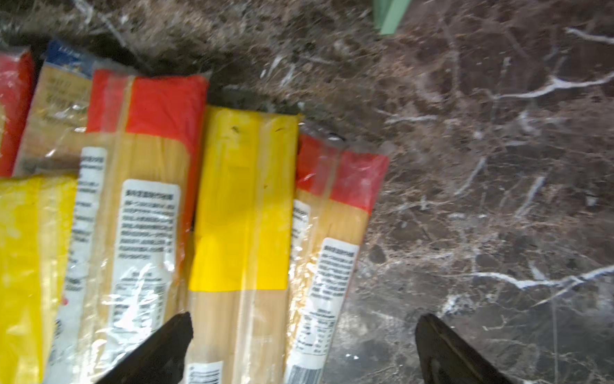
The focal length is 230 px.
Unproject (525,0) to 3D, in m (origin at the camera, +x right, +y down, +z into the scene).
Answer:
(0.201, -0.166, 0.220)

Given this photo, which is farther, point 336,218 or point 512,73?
point 512,73

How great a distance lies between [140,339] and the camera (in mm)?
153

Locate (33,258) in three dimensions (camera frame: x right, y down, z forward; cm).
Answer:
(-20.3, 4.6, 16.8)

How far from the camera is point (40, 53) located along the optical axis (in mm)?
251

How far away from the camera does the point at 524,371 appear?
0.710 feet

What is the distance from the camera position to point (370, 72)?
0.228 meters

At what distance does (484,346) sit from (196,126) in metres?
0.310

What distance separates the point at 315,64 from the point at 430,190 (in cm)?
16.0

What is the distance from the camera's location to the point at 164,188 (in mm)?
160

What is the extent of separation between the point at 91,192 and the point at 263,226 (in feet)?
0.396

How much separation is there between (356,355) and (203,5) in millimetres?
363

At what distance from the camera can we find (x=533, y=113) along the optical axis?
219mm

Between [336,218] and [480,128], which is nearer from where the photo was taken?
[336,218]

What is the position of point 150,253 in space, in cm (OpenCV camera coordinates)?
(-10.6, 3.9, 15.5)

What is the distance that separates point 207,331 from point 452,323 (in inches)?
8.59

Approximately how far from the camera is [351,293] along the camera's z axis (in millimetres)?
227

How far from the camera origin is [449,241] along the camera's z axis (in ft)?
0.728

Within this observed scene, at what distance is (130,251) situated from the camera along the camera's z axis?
151 mm

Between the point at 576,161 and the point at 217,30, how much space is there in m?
0.360

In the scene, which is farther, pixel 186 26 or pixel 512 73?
pixel 186 26
